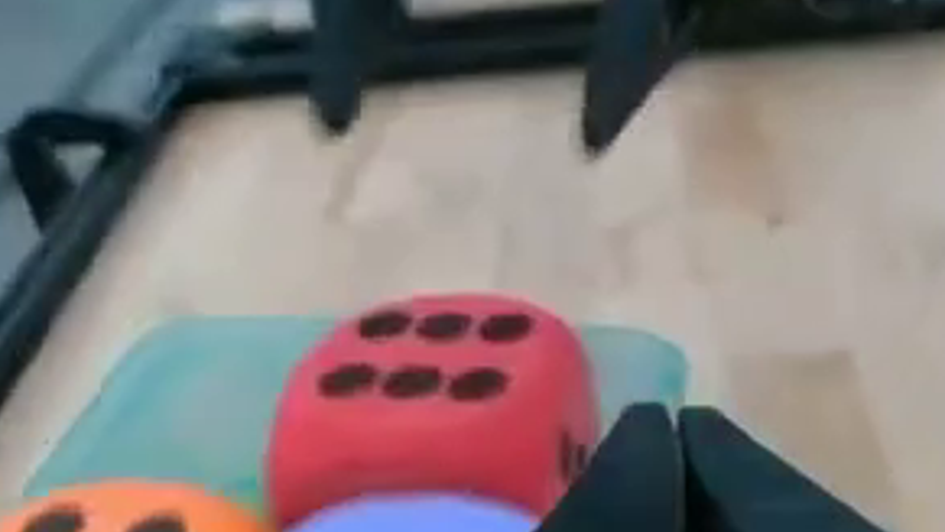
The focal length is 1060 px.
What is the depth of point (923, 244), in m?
0.467
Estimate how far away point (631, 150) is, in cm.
55.7
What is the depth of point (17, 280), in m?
0.476
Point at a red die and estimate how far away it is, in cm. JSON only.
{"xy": [433, 400], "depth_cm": 27.3}
